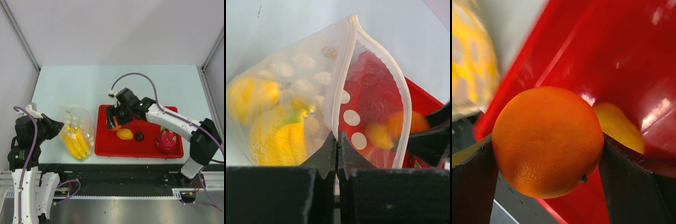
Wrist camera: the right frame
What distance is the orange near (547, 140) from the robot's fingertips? 5 centimetres
